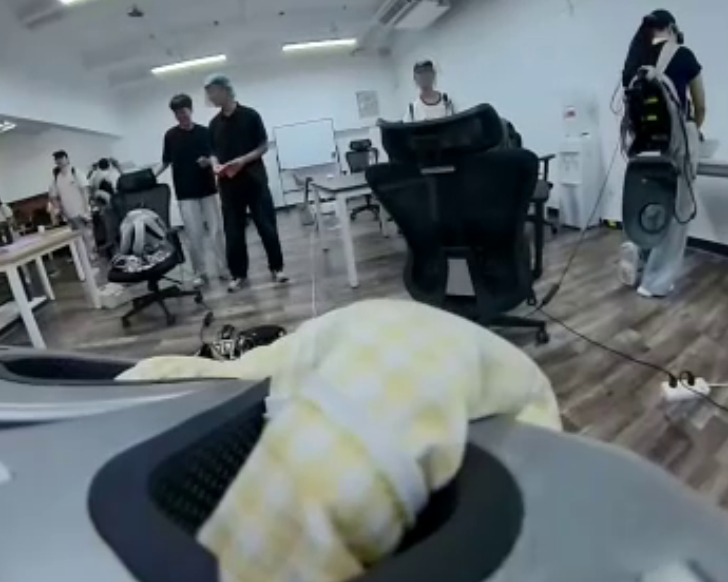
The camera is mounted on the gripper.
<question>How far does the camera sit from the spot at (144, 180)?</question>
<answer>The z-distance from the camera to the spot at (144, 180) is 2.08 m.</answer>
<question>What is the distance between the camera and the spot at (222, 315)?</question>
<answer>Seen from the camera, the spot at (222, 315) lies at a depth of 2.12 m.</answer>
<question>Camera-to-spot at (112, 131) range?</question>
<answer>The depth at the spot at (112, 131) is 4.02 m.</answer>
<question>i need the depth for the spot at (148, 178)</question>
<answer>The distance from the camera to the spot at (148, 178) comes out to 2.09 m.</answer>
<question>Along the viewing direction, how far away is the spot at (262, 81)?</question>
<answer>The depth of the spot at (262, 81) is 4.63 m.</answer>
<question>What is the true 3D distance from the spot at (262, 81) to the spot at (87, 275)?</question>
<answer>Going straight from the spot at (262, 81) to the spot at (87, 275) covers 4.45 m.</answer>
<question>If I drew a straight line from the spot at (144, 180) to the spot at (148, 178), how long would it be?</question>
<answer>The spot at (144, 180) and the spot at (148, 178) are 0.04 m apart.</answer>
